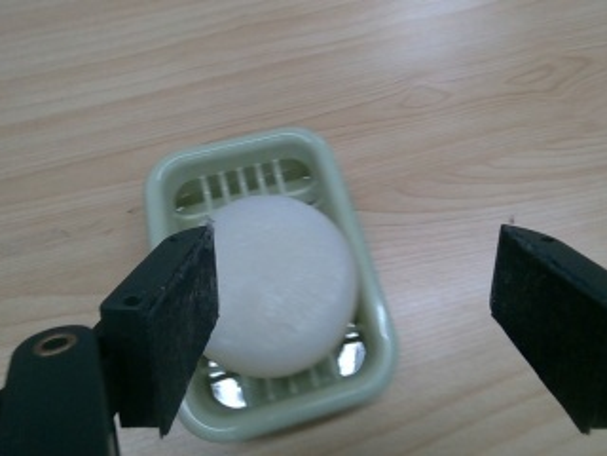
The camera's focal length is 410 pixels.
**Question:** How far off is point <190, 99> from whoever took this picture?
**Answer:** 23.7 cm

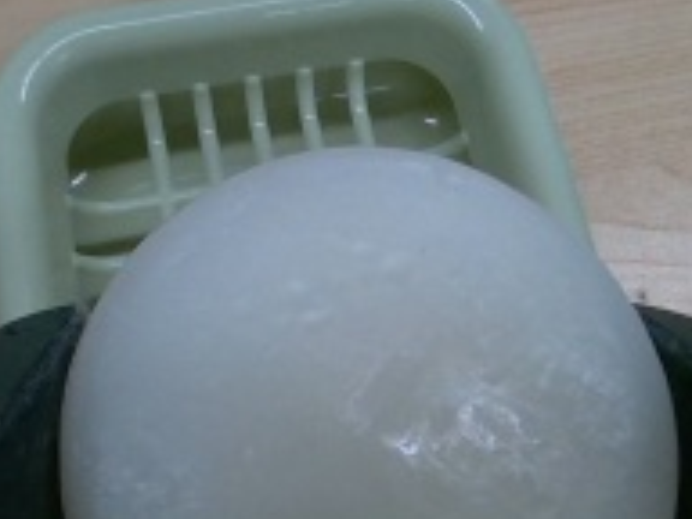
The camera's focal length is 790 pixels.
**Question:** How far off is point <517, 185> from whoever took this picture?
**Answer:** 12.3 cm

